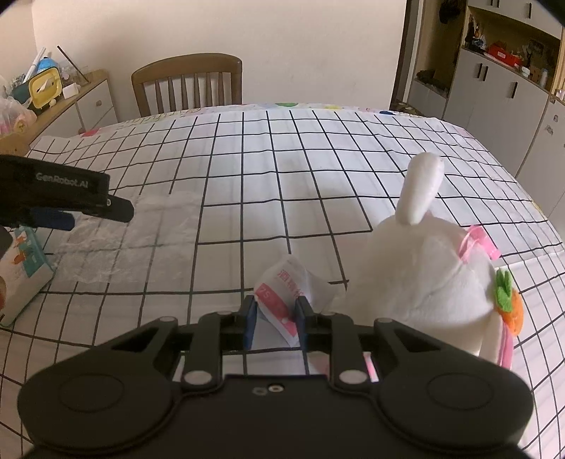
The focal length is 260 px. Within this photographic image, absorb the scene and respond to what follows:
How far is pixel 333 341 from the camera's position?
0.075 meters

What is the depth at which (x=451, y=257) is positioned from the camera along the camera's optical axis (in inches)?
3.82

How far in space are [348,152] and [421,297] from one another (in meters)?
0.252

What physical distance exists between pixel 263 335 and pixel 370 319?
6.9cm

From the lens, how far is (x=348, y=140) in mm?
334

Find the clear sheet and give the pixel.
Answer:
(141, 240)

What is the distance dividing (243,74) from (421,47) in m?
2.379

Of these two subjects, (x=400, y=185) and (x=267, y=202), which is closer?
(x=267, y=202)

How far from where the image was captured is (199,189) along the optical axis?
10.22 inches

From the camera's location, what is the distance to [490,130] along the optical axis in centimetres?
141.7

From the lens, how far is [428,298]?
99mm

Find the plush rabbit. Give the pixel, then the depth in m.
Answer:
(424, 275), 0.103 m

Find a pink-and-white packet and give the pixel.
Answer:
(286, 293)

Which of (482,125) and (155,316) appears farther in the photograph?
(482,125)

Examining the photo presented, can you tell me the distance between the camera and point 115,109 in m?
0.888

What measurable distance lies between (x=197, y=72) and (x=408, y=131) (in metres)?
0.774

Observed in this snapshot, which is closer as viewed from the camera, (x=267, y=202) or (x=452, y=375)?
(x=452, y=375)

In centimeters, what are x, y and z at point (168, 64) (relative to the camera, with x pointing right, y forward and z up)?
(-39.7, 74.7, 64.6)

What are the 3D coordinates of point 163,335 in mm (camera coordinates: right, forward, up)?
(-36, 74, -30)

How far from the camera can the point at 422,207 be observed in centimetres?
12.0
